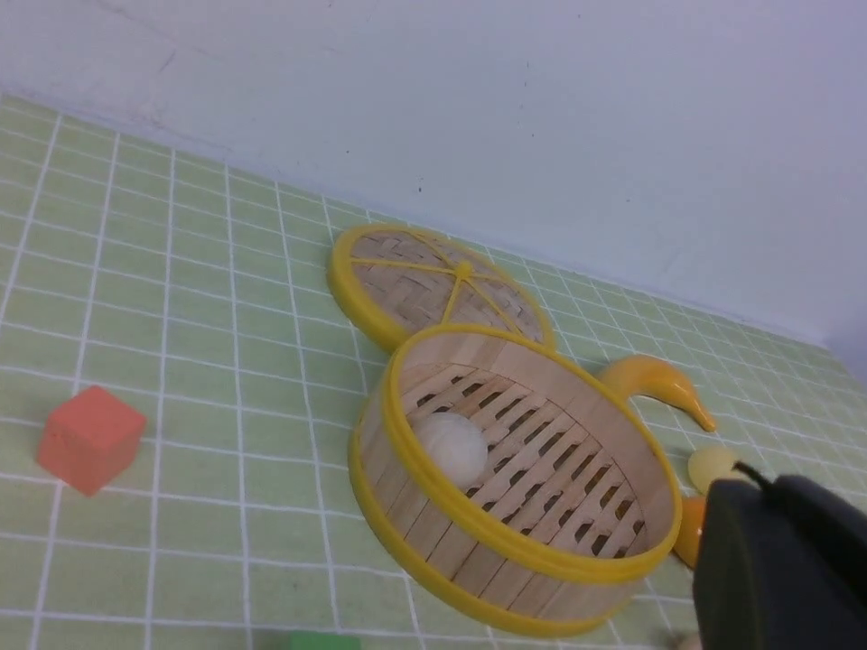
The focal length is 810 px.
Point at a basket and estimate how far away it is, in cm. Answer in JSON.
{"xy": [532, 549], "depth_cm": 45.6}
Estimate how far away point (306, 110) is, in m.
0.777
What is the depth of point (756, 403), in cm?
94.2
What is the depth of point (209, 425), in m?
0.512
